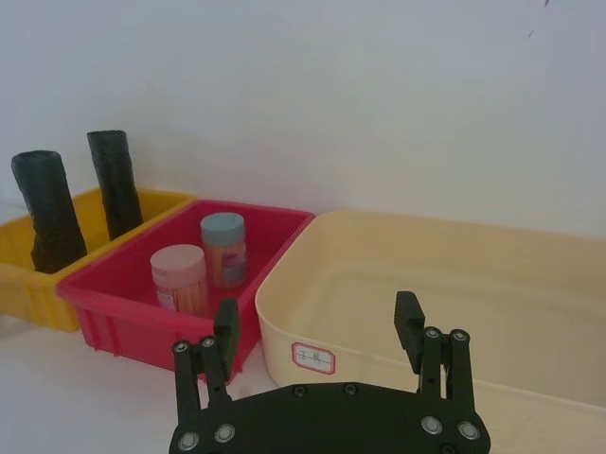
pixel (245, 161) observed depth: 501mm
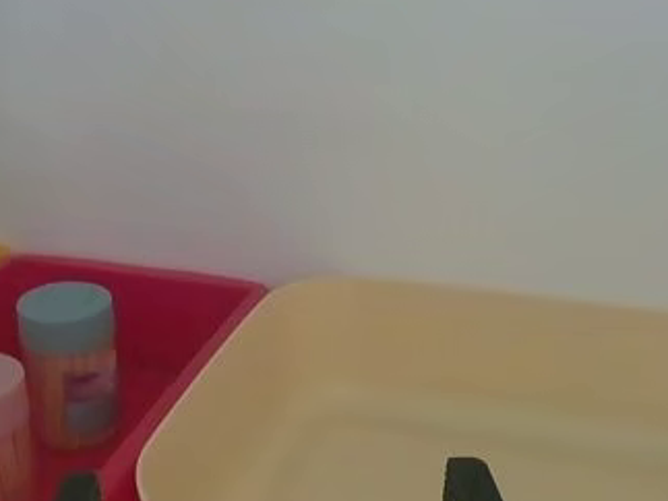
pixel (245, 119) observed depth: 467mm
